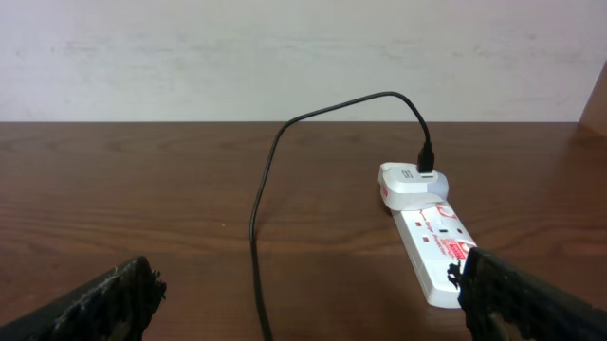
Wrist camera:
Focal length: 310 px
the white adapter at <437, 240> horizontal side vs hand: Right
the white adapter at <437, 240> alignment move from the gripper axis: Right: 5.2 inches and down: 4.6 inches
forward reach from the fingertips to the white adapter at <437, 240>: 6.8 inches
